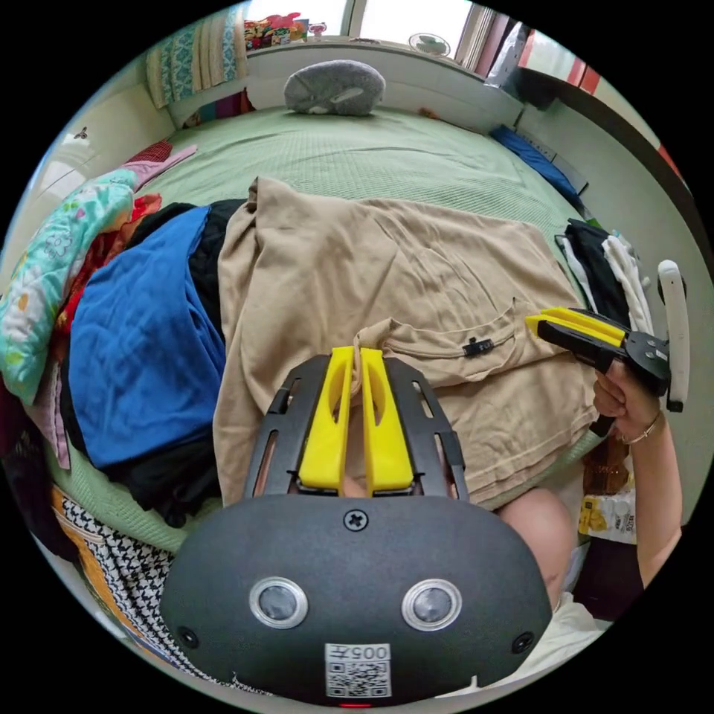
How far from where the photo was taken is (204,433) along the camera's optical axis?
12.8 centimetres

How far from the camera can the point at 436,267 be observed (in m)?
0.211

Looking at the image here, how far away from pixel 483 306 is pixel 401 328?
11.2 centimetres

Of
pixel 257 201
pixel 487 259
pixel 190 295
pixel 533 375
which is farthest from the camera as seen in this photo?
pixel 487 259

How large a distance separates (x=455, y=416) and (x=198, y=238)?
0.303 metres

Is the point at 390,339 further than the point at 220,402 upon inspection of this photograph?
Yes

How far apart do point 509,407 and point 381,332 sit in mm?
157

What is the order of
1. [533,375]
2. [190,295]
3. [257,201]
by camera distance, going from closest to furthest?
[190,295]
[257,201]
[533,375]

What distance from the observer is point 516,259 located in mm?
241

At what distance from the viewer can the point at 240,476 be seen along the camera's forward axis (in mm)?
130

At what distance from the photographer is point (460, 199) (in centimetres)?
27.4

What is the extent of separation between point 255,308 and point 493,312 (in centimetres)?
24.2

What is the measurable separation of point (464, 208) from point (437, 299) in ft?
0.736

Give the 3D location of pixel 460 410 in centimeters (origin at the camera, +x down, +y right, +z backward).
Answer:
(4.5, 9.3, -17.8)

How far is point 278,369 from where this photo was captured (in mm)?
135

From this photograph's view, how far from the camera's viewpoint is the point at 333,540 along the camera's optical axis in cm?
4.2

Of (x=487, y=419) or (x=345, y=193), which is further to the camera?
(x=345, y=193)

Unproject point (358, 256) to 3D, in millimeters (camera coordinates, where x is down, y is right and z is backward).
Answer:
(-100, -1, -185)

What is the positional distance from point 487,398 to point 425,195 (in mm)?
310

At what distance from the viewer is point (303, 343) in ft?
0.465

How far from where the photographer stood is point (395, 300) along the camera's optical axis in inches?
7.45

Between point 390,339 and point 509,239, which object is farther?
point 509,239

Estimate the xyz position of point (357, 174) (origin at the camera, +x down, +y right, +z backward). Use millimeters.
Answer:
(-307, -5, -261)
